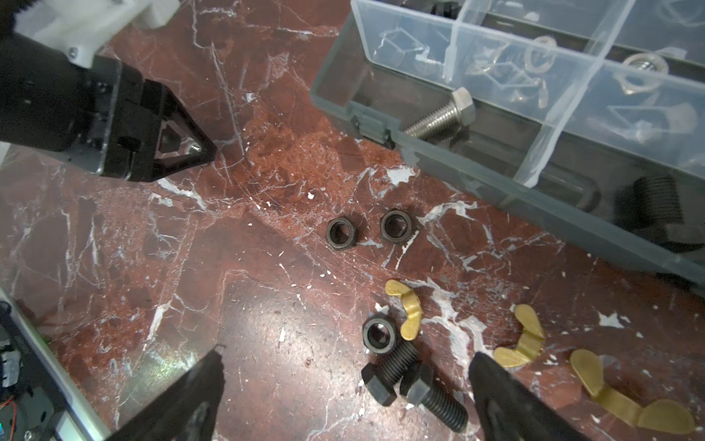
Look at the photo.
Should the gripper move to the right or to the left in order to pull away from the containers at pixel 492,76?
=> left
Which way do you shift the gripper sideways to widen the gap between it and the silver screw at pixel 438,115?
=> left
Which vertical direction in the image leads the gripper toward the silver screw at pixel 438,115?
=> up
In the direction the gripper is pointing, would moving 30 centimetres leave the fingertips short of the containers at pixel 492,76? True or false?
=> false
